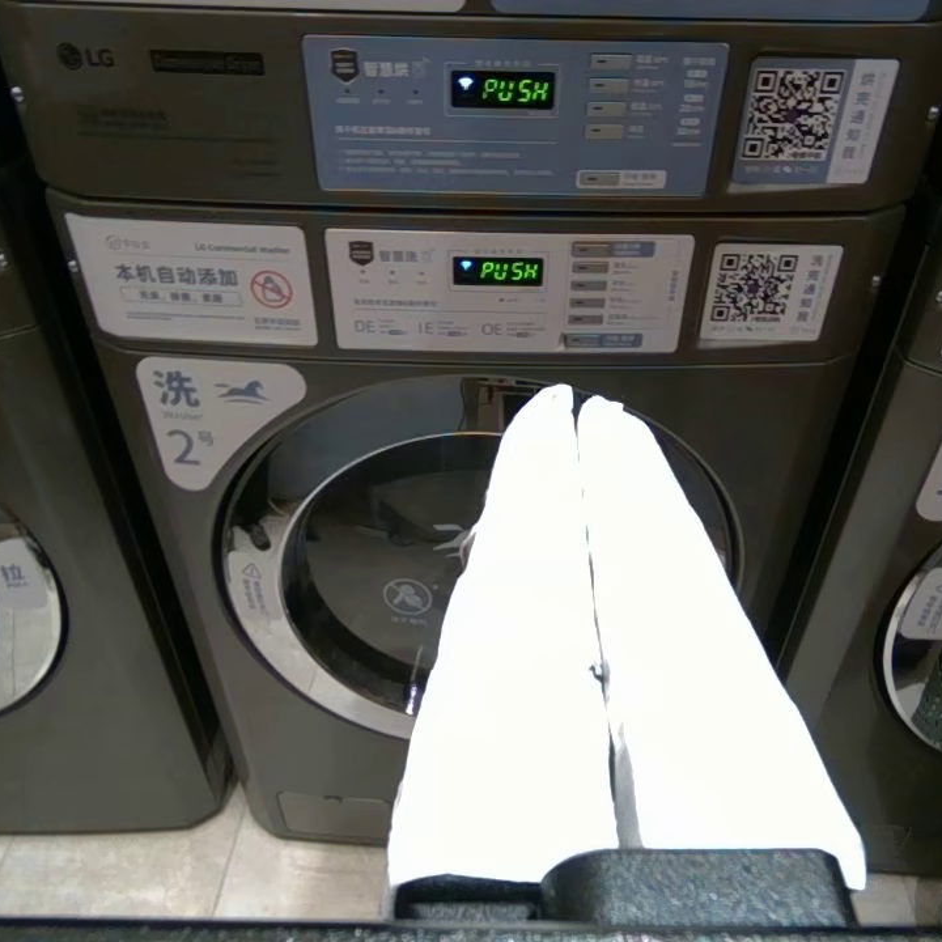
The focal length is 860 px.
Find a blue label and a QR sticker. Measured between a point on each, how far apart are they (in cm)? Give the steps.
Blue label: pixel (446, 115), depth ≈ 59.1 cm
QR sticker: pixel (794, 93), depth ≈ 59.1 cm
Gap across the image ≈ 24.0 cm
Depth gap = 59.1 − 59.1 = 0.0 cm
Distance = √(gap across the image² + depth gap²) = √(24.0² + 0.0²) = 24.0 cm
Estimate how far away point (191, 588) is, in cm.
93.0
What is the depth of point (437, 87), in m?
0.58
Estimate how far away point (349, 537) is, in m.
0.89
